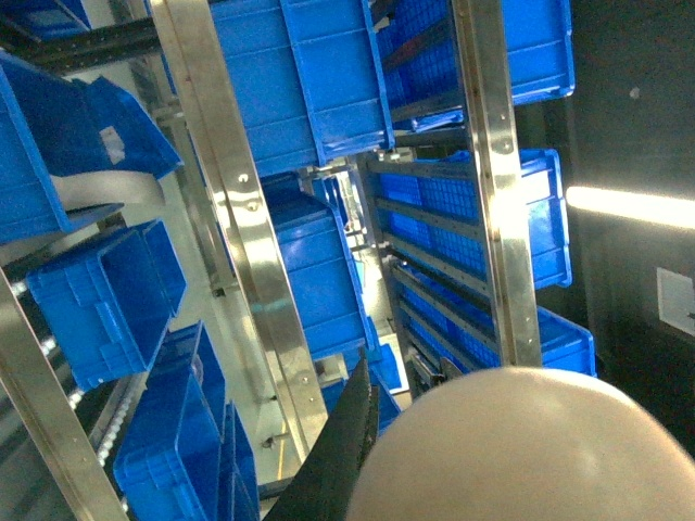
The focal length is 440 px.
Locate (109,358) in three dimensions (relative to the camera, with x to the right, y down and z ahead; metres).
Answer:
(-0.618, 0.220, 1.071)

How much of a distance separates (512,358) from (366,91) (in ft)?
2.399

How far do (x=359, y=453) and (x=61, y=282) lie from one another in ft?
3.868

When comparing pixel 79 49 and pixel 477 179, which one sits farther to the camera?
pixel 79 49

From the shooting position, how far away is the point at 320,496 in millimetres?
68

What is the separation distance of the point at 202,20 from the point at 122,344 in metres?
0.759

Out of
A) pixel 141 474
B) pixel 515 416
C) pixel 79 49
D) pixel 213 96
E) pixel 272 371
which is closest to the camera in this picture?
pixel 515 416

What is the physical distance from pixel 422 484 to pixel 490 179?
0.971m

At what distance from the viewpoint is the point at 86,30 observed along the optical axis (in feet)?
4.650

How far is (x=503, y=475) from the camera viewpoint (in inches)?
2.52

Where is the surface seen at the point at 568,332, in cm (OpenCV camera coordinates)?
(56.5, 17.0, 117.9)

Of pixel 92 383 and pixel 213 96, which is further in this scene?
pixel 92 383

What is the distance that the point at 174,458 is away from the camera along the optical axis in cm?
112.7

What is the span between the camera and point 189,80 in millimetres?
827

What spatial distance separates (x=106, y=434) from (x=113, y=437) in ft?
0.159

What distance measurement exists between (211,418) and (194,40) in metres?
1.235

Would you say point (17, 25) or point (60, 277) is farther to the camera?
point (17, 25)

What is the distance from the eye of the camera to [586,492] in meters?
0.061

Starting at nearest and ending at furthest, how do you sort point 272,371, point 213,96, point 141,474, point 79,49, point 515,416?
point 515,416 → point 213,96 → point 272,371 → point 141,474 → point 79,49

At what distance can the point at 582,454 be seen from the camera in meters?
0.065

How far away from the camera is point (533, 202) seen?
3.603ft

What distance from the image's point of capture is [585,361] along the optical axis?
3.794 ft

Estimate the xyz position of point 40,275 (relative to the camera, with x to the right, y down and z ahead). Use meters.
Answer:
(-0.743, 0.012, 1.009)
